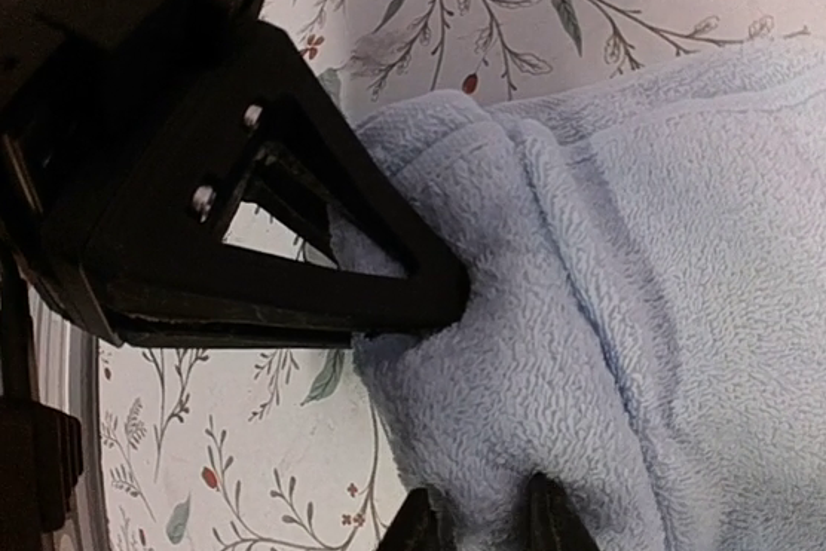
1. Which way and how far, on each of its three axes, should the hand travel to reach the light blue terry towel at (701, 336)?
The light blue terry towel at (701, 336) is 5 centimetres to the right, 2 centimetres up and 3 centimetres forward.
